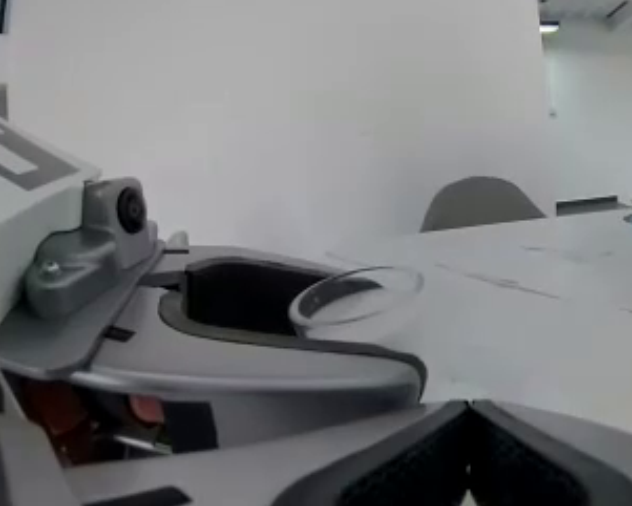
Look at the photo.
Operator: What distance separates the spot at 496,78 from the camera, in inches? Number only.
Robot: 41.4
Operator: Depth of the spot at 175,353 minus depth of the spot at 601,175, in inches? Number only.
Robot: -105.8
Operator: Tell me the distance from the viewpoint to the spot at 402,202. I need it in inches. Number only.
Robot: 53.2
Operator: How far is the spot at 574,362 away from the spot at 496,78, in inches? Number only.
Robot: 52.1
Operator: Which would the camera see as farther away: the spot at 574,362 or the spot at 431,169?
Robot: spot at 431,169
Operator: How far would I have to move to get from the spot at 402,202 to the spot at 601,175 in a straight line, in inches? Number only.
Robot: 136.8
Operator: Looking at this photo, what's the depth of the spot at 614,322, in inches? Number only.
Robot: 6.0
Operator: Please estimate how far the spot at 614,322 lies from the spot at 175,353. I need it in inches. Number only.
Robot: 9.9
